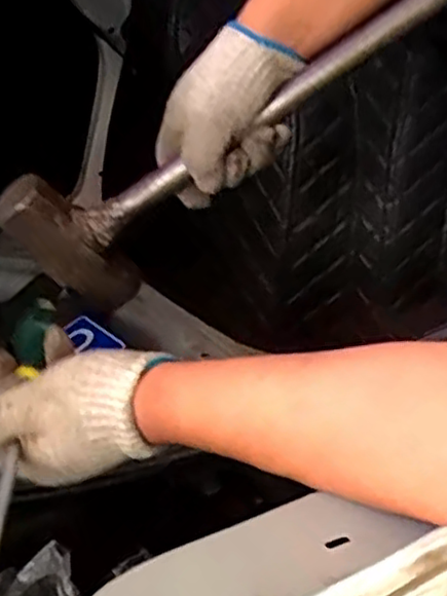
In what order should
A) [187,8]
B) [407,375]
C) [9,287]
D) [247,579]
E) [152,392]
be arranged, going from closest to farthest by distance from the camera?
[247,579] < [407,375] < [152,392] < [187,8] < [9,287]

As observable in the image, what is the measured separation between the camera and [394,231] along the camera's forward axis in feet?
2.785

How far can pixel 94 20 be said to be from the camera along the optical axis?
106.7 cm

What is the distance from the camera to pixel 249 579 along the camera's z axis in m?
0.312

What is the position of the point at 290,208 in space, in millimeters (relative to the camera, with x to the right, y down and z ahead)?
(83, -111, 865)

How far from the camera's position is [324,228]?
2.887 feet

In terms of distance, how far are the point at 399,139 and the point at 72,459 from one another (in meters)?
0.571

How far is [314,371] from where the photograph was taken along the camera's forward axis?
0.376 metres

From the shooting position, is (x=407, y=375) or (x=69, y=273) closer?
(x=407, y=375)

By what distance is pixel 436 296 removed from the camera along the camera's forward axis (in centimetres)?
86.9

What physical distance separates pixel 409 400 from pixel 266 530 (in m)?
0.096

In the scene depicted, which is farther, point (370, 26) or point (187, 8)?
point (187, 8)

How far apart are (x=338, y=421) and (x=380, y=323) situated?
22.30 inches

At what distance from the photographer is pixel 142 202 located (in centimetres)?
58.5

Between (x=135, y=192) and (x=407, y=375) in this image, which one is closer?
(x=407, y=375)

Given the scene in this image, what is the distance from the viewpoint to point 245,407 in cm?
38.1

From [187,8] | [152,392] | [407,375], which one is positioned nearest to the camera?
[407,375]

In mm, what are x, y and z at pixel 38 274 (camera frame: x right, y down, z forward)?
(-299, -37, 1155)

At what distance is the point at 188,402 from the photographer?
1.298ft

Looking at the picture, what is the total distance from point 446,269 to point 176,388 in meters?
0.558

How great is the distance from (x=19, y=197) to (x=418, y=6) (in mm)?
339

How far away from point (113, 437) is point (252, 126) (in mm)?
261

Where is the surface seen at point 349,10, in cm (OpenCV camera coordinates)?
(9.4, -21.4, 51.8)
